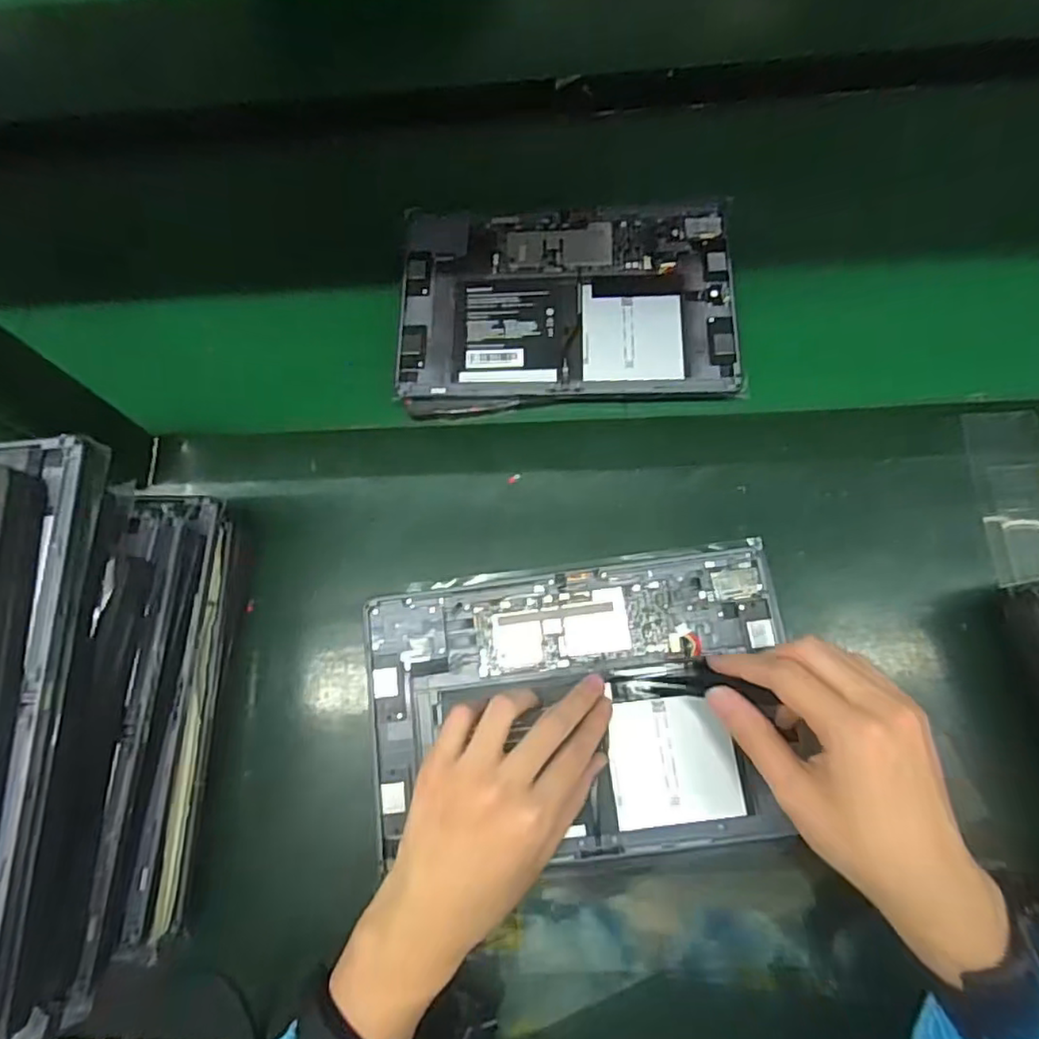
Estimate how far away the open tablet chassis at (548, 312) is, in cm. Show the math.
Edges: (400, 316), (735, 307)
True span ≈ 25.9 cm
Span in the image = sqrt((735 - 400)^2 + (316 - 307)^2) = 335 px
Focal length ≈ 630 px
Distance from the camera = focal length * true span / span in the image = 630 * 25.9 / 335 = 48.7 cm
